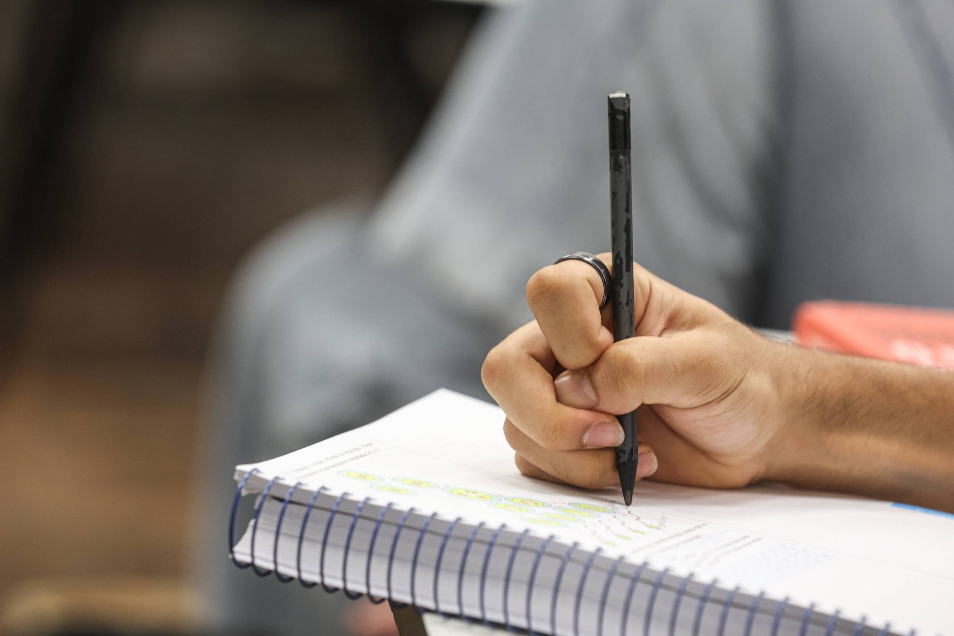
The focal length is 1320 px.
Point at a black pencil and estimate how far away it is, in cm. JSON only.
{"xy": [622, 270], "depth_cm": 47.1}
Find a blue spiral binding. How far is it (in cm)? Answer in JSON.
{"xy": [579, 598], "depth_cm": 42.6}
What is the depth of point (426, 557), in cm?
43.8
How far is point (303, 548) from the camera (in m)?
0.45
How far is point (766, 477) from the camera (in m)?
0.52
